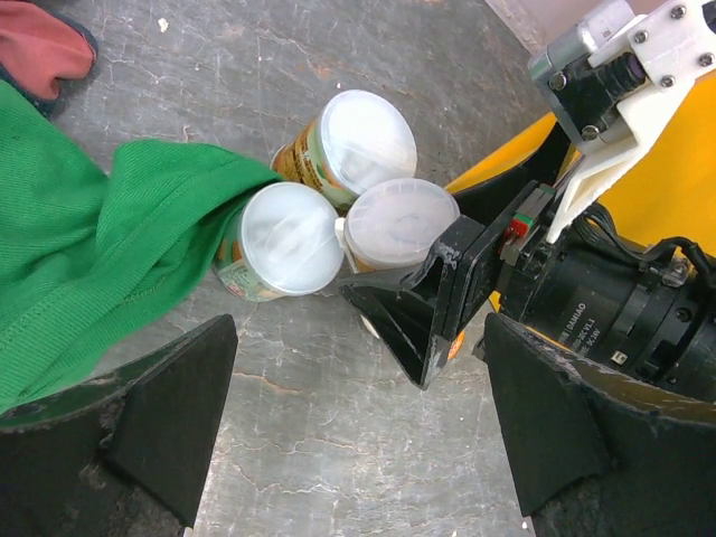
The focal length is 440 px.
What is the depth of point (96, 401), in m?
0.08
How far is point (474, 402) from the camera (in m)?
0.41
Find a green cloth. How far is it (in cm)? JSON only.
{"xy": [103, 252], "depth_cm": 23.3}
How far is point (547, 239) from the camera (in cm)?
16.7
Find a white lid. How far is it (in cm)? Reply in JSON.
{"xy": [289, 243], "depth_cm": 25.5}
